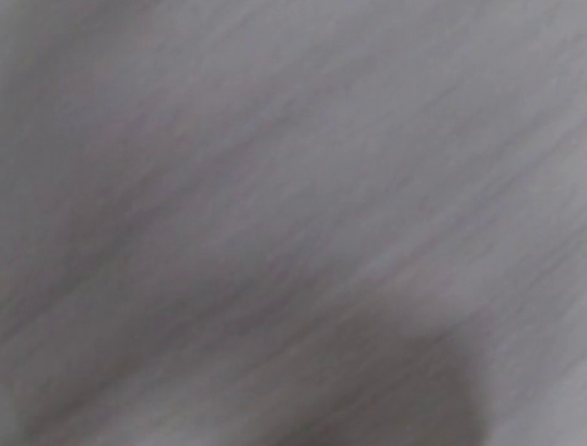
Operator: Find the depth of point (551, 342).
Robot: Depth: 3.2 inches.
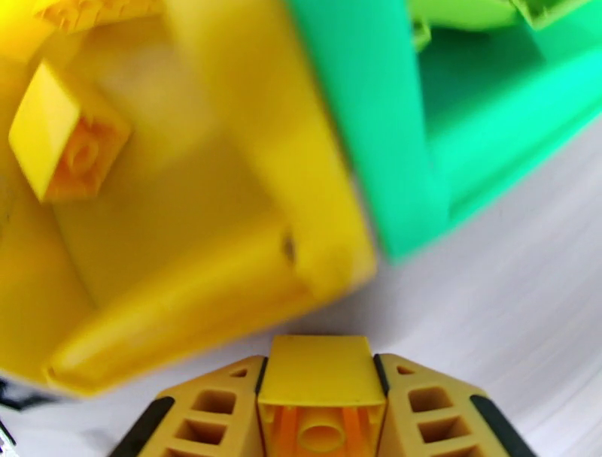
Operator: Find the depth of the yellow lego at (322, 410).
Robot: Depth: 2.7 inches.
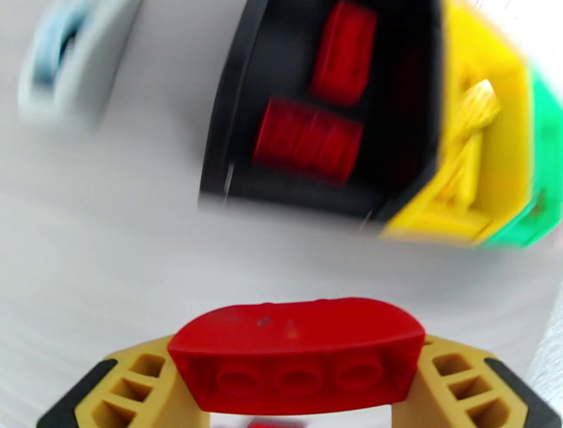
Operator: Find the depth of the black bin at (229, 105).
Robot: Depth: 4.6 inches.
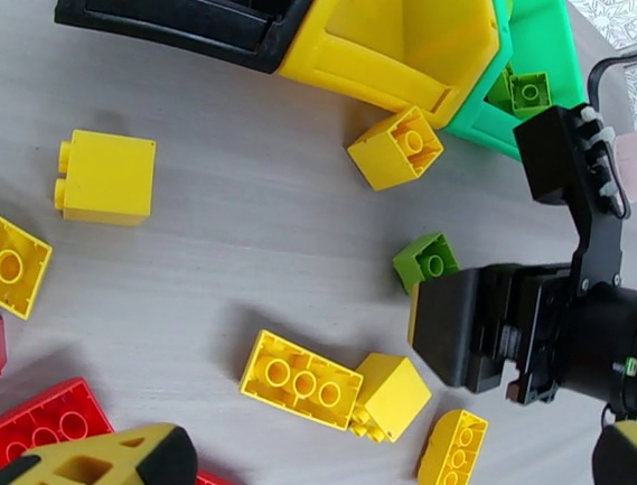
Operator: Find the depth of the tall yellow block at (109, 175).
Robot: Depth: 6.9 inches.
